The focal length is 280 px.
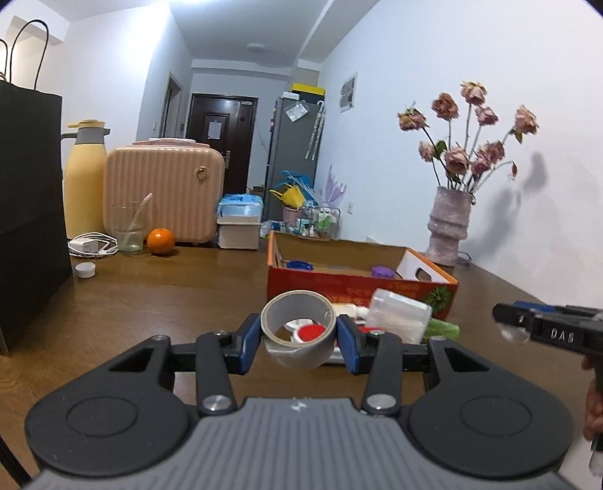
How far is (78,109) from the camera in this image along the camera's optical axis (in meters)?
1.95

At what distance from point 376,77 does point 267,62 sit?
9.598 ft

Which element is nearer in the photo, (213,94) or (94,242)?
(94,242)

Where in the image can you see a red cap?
(311, 333)

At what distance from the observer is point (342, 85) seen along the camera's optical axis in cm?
240.7

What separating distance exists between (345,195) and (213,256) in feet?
5.96

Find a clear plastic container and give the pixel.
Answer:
(400, 315)

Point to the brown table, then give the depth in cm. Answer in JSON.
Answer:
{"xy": [151, 302], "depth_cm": 37.4}

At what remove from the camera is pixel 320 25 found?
2216mm

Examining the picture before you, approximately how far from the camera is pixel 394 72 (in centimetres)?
147.1

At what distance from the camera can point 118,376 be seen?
0.06 metres

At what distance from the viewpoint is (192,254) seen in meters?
0.59

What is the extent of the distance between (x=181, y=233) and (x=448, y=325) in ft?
1.90

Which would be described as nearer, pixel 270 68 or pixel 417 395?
pixel 417 395

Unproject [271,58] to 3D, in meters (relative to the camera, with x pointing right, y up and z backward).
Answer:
(-0.444, 2.964, -3.589)

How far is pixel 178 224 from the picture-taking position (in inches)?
24.16

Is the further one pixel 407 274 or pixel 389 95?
pixel 389 95

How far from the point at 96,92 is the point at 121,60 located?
411mm

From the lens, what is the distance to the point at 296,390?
260 millimetres

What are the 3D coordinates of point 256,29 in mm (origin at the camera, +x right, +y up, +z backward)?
(-547, 2720, -2629)
